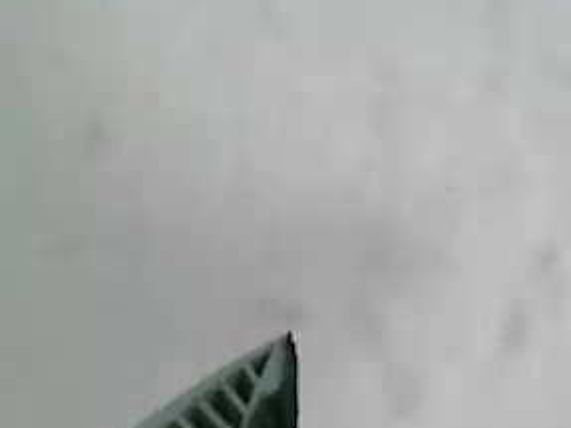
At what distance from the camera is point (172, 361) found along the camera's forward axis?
181 millimetres

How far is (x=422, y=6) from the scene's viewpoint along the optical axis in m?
0.189

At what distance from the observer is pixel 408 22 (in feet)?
0.619

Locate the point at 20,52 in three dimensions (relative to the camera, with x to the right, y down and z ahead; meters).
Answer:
(-0.057, -0.035, 0.199)

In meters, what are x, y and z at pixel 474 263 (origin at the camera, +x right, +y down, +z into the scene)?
(0.037, 0.010, 0.175)

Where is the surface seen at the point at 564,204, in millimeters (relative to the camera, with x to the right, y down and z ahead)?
(55, -2, 175)

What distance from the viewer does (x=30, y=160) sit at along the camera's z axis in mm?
194

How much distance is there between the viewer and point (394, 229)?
0.593 ft

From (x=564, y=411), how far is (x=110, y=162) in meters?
0.104

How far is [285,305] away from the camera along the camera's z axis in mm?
180

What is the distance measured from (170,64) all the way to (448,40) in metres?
0.059

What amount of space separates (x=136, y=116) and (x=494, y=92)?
7.5 centimetres

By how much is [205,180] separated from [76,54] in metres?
0.040

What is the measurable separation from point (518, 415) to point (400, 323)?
2.8cm

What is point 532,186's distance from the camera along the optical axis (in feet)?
0.582

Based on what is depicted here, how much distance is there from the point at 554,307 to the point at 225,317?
0.213 feet

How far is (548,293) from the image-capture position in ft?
0.567

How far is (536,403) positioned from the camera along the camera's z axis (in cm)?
16.7
